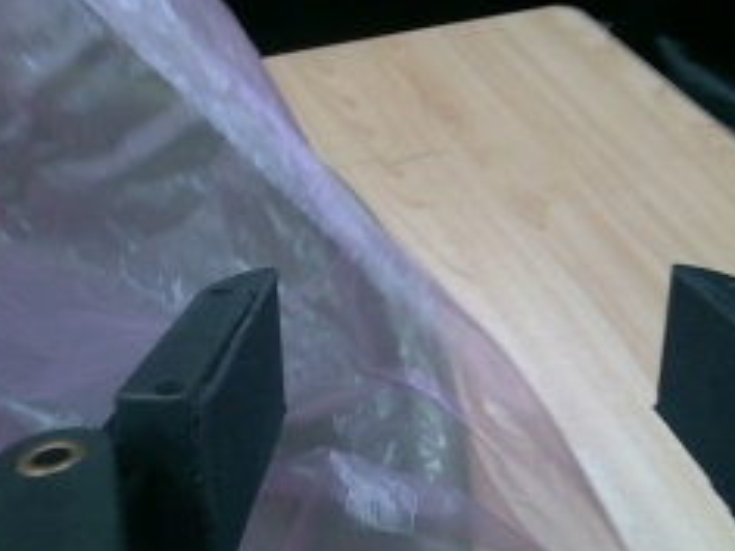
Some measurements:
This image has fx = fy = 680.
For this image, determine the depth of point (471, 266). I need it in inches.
roughly 15.3 inches
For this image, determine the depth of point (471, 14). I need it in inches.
roughly 60.7 inches
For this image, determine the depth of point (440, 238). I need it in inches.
roughly 16.0 inches
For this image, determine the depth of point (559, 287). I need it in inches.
roughly 14.9 inches
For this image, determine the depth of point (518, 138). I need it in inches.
roughly 18.6 inches
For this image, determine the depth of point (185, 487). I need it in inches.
roughly 2.7 inches
